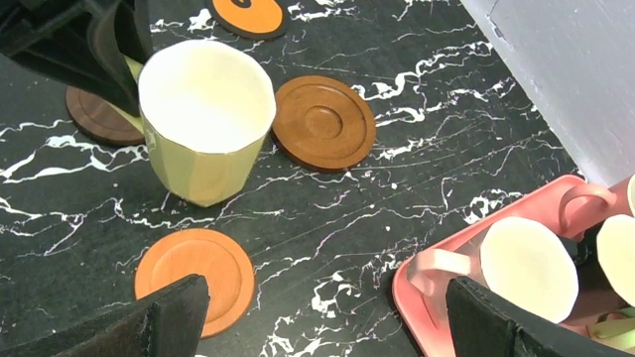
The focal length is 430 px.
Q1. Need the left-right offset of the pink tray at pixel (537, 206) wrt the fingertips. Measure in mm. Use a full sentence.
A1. Measured left/right from the fingertips, the pink tray at pixel (537, 206) sits 225mm to the right.

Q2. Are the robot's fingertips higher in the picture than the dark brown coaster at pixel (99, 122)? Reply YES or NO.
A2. NO.

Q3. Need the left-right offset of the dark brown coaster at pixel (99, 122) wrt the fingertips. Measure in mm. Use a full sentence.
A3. Measured left/right from the fingertips, the dark brown coaster at pixel (99, 122) sits 199mm to the left.

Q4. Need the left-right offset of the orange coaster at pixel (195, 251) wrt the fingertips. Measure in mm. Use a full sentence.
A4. Measured left/right from the fingertips, the orange coaster at pixel (195, 251) sits 113mm to the left.

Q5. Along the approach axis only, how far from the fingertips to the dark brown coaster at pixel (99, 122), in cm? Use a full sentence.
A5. Only counting the approach direction, the dark brown coaster at pixel (99, 122) is forward of the fingertip plane by 22.4cm.

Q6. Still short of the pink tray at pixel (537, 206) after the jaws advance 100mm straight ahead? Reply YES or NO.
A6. YES.

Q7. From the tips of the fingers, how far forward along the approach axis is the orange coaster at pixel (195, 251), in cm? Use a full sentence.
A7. Along the gripper's pointing direction, the orange coaster at pixel (195, 251) lies ahead of the fingertips by 13.2cm.

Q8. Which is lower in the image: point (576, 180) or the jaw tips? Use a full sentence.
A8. The jaw tips are lower in the image.

